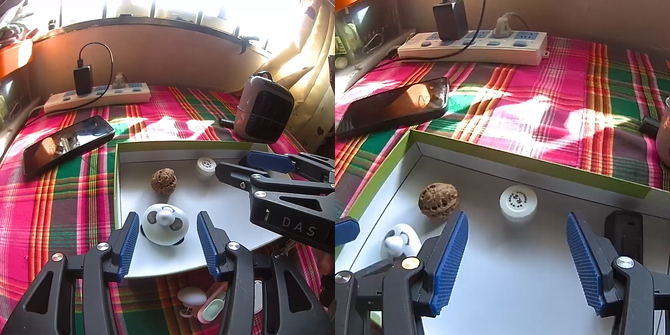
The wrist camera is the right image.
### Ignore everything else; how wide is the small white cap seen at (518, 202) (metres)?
0.026 m

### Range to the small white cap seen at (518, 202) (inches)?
6.6 in

